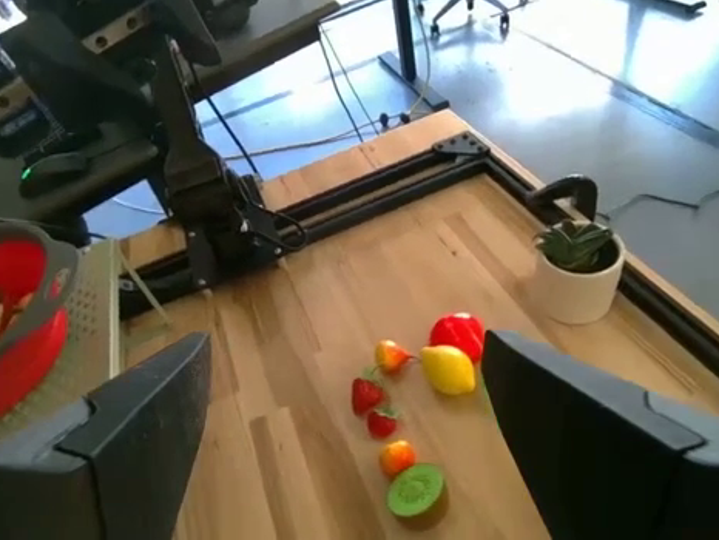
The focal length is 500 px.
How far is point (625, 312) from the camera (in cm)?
49.3
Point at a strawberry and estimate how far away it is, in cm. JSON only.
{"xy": [383, 421], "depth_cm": 46.3}
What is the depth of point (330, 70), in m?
2.836
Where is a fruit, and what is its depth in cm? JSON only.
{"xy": [448, 367], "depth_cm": 46.5}
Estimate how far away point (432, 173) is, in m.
0.708
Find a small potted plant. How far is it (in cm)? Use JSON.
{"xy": [582, 252], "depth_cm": 46.3}
